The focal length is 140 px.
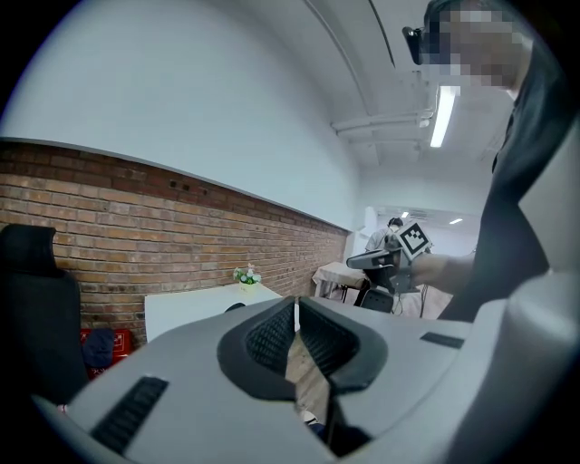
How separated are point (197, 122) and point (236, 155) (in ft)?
0.933

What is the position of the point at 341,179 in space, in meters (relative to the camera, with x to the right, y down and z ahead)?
(0.807, -0.846, 2.089)

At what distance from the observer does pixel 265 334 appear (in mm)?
70

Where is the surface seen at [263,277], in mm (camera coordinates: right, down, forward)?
(-268, 435, 1219)

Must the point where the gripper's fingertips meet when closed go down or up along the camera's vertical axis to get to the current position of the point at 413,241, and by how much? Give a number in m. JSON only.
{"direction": "up", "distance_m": 0.032}

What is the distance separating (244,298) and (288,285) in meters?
0.808

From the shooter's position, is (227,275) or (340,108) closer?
(227,275)

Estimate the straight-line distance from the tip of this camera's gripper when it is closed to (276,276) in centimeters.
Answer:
133.4

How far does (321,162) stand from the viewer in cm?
152.2

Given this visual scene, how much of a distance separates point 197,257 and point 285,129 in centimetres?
118.1

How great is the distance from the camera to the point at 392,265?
0.871 feet

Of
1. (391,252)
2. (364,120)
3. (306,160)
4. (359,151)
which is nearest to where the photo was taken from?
(391,252)

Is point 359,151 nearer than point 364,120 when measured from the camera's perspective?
No

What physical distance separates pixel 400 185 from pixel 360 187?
38.30 inches

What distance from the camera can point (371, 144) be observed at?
87.06 inches

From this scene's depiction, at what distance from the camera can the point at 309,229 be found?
176.5 cm

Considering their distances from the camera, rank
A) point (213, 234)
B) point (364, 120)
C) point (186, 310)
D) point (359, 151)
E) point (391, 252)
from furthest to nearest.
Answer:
point (359, 151) → point (364, 120) → point (213, 234) → point (186, 310) → point (391, 252)

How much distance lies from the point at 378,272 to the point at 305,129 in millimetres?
1467

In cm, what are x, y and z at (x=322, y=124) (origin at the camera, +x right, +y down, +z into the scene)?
(38.0, -135.1, 144.4)

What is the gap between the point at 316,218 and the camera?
5.644 ft

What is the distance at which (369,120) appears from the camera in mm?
1443

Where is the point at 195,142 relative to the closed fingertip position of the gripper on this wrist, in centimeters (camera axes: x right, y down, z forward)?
(-49.4, -50.0, 41.9)

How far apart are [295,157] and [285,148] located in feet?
0.481

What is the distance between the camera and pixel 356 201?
3057mm

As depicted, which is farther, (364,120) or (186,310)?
(364,120)

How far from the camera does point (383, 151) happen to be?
2.545 meters

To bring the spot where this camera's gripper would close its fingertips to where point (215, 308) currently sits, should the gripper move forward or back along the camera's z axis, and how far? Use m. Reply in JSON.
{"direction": "forward", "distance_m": 0.518}
